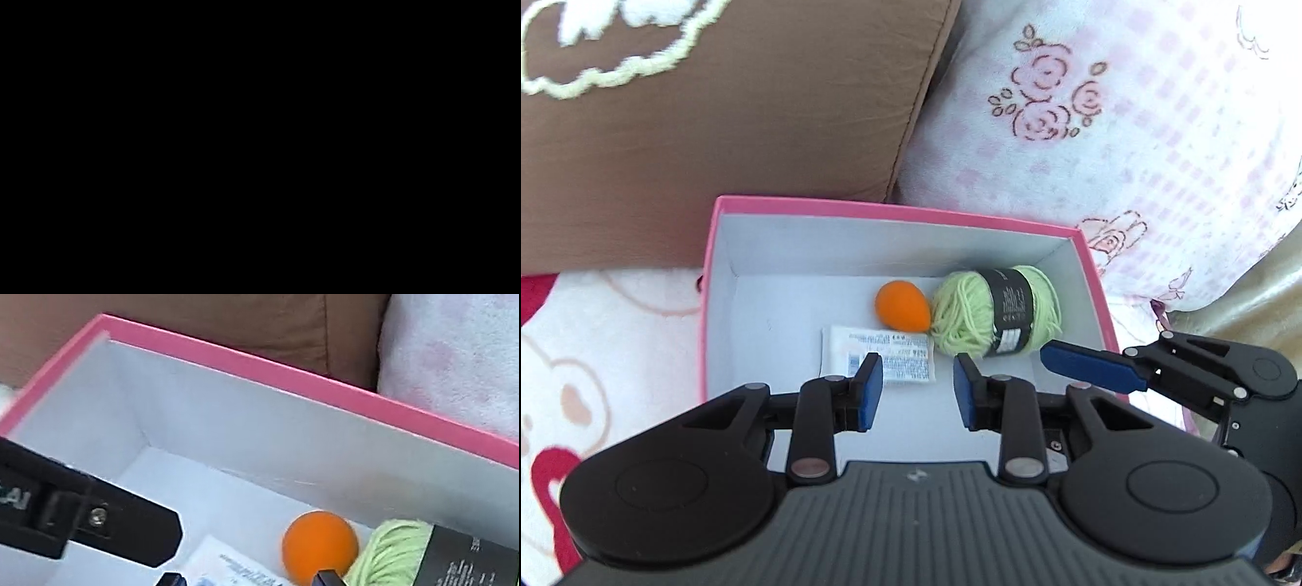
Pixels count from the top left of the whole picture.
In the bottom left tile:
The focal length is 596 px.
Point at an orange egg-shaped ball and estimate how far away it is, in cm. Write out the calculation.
Position in the image: (319, 537)
Edge pixels: (282, 562), (354, 530)
Size in pixels = sqrt((354 - 282)^2 + (562 - 530)^2) = 79 px
Real size ≈ 4.0 cm
Depth = focal length * real size / size in pixels = 596 * 4.0 / 79 = 30.2 cm
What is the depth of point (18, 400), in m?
0.274
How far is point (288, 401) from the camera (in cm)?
28.1
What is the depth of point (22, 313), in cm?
36.3
